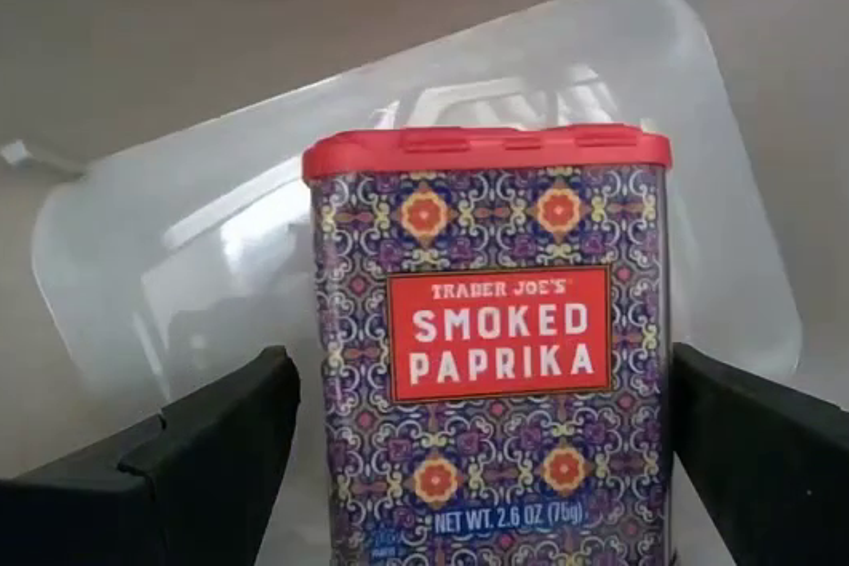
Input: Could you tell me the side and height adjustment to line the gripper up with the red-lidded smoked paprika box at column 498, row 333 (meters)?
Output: Right: 0.001m / up: 0.019m.
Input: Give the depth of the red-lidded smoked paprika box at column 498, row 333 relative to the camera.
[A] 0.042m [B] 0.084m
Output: [B]
